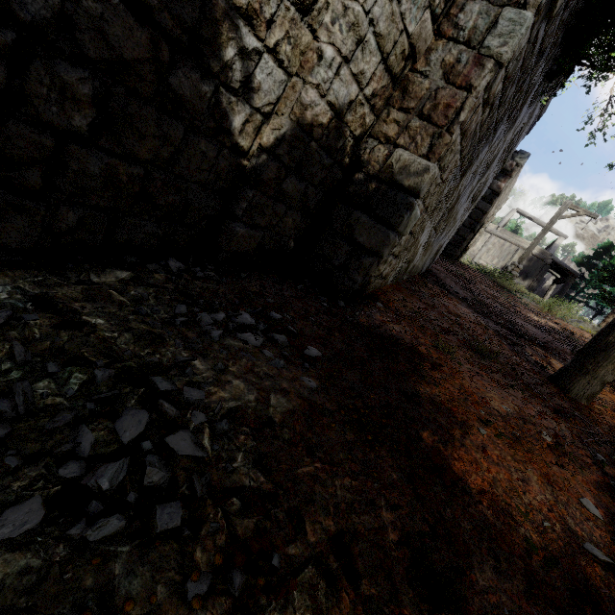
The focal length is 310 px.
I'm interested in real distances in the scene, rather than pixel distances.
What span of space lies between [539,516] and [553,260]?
2978 centimetres

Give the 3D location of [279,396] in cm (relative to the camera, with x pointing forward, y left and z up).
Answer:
(195, 18, -56)

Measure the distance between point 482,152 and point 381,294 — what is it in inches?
119

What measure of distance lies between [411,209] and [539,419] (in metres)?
2.72

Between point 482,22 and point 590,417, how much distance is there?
4782mm

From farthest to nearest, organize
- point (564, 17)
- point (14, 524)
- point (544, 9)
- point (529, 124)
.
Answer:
1. point (529, 124)
2. point (564, 17)
3. point (544, 9)
4. point (14, 524)

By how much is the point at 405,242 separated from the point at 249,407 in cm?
409

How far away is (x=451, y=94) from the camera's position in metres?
3.54

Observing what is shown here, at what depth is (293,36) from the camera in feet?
8.75

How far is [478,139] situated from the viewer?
4.59 m

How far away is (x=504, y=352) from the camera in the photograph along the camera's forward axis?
526 cm

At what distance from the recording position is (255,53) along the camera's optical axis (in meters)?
2.49

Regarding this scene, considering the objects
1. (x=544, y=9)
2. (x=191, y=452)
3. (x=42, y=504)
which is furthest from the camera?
(x=544, y=9)

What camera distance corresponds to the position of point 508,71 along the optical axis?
3771 mm

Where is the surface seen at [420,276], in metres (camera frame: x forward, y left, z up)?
(7.98, -2.93, 0.81)

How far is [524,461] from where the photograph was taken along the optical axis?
248 cm

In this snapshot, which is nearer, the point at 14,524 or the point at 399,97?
the point at 14,524

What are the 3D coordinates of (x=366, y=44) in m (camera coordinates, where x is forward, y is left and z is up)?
(2.97, -0.57, 2.54)

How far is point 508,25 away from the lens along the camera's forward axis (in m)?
3.23

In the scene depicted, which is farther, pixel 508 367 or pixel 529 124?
pixel 529 124

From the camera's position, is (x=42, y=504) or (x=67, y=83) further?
(x=67, y=83)

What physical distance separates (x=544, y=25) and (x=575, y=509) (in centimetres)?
524

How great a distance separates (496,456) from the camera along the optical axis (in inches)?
93.8
